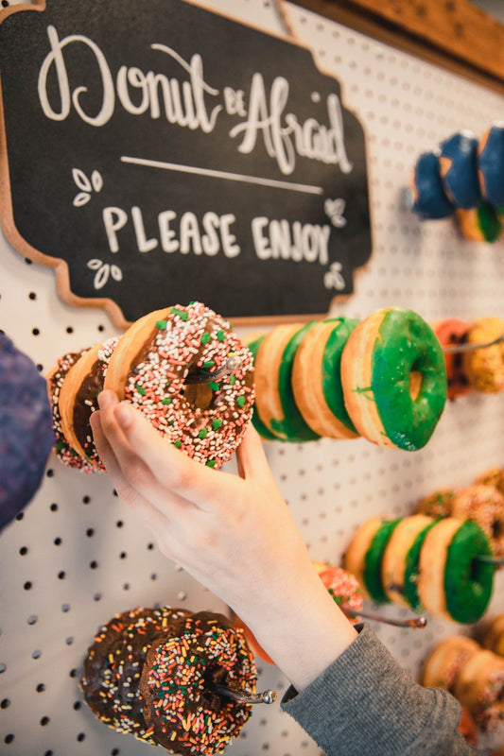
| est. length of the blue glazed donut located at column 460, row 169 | 76 mm. |
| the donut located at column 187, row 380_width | 93 mm. |
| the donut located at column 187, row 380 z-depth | 435 mm. |
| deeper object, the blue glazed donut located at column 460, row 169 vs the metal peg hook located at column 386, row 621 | The blue glazed donut. |
